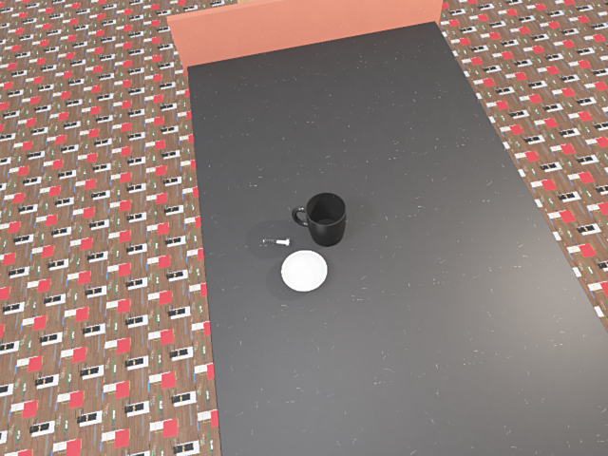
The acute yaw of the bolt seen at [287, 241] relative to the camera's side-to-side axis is 8°.
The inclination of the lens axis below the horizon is 57°.
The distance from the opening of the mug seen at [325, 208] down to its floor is 8.1 cm.
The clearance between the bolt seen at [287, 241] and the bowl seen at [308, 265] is 3.0 cm.
